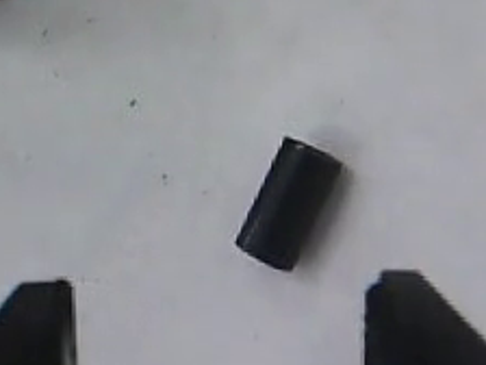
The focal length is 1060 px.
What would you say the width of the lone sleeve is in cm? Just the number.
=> 1.9
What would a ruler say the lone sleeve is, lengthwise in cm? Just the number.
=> 3.5
